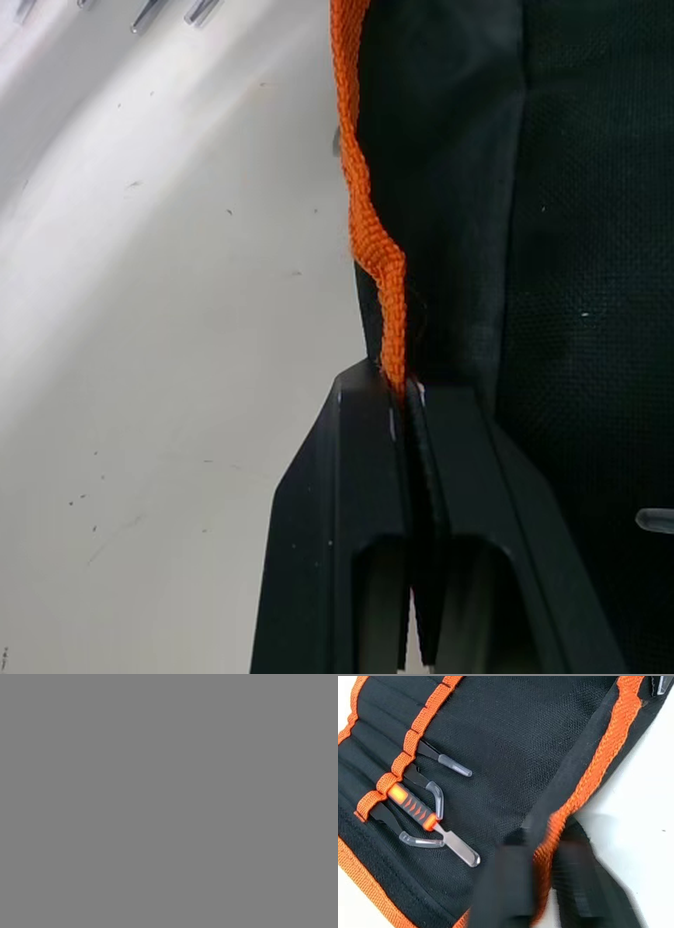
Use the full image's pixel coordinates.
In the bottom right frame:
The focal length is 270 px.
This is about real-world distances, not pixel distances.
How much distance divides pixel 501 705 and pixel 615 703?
5.7 cm

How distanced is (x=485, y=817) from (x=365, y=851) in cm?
6.4

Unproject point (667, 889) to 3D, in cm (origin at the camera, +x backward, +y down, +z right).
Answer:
(-10.3, 3.6, 6.5)

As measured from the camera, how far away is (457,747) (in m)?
0.137

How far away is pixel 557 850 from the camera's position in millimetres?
70

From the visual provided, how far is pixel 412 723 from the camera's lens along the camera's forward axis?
0.148m

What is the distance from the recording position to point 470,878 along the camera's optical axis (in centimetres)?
11.4

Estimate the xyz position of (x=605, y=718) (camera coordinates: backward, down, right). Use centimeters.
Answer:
(-9.9, -3.2, 3.7)

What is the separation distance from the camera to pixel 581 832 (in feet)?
0.266

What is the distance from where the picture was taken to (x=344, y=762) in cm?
15.6

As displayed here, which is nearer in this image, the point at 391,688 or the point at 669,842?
the point at 669,842

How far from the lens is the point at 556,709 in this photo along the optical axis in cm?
12.3

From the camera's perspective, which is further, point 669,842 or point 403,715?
point 403,715

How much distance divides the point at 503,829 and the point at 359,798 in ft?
0.269

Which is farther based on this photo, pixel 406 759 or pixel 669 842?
pixel 406 759

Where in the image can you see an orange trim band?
[411, 739]

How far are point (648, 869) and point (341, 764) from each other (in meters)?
0.169

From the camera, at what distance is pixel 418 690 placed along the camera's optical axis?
153mm
